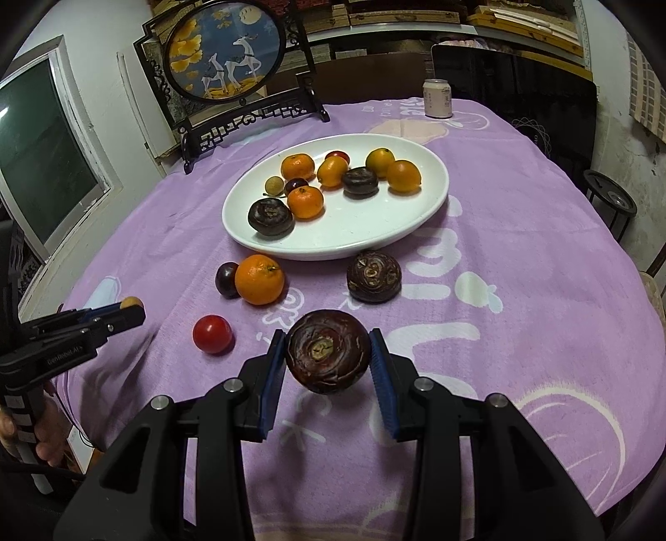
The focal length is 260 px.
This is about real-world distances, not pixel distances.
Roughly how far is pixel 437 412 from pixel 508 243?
0.650ft

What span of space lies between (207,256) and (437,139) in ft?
1.267

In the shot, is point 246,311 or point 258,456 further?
point 246,311

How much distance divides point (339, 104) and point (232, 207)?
3.695 ft

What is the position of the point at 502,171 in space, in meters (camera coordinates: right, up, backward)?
(0.231, 0.134, -0.266)

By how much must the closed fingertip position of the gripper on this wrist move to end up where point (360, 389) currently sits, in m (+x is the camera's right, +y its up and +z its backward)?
(0.018, -0.037, -0.018)

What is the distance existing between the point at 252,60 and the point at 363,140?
415mm

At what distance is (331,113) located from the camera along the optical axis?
587mm

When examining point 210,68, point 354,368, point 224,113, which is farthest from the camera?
point 224,113

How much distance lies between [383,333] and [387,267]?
4.7cm

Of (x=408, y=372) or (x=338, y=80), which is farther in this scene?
(x=338, y=80)

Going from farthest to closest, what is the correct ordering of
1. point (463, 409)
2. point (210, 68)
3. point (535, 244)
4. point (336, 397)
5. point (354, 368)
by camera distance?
point (210, 68) > point (535, 244) > point (336, 397) > point (354, 368) > point (463, 409)

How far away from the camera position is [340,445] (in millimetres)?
123

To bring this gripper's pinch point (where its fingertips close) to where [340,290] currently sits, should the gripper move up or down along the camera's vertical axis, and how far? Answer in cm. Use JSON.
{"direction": "up", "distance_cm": 2.2}

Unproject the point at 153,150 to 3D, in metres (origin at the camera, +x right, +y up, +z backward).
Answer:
(-1.073, 0.740, -1.154)

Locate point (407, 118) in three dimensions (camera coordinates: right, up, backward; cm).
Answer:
(16.9, 33.1, -46.6)

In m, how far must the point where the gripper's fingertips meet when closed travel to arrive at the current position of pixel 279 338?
0.030

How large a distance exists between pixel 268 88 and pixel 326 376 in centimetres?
142.8

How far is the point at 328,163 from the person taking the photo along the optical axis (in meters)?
0.283

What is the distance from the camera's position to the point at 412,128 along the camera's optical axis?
41.2 centimetres

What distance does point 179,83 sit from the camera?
41.9cm

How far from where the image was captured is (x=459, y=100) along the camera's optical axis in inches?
20.83

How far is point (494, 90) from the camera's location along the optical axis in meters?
1.833

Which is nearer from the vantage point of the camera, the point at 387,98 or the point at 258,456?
the point at 258,456

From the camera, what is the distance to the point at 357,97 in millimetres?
1044

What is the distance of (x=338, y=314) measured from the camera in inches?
4.71

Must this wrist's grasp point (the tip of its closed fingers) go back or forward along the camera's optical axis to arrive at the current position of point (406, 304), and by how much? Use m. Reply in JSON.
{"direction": "forward", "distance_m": 0.053}
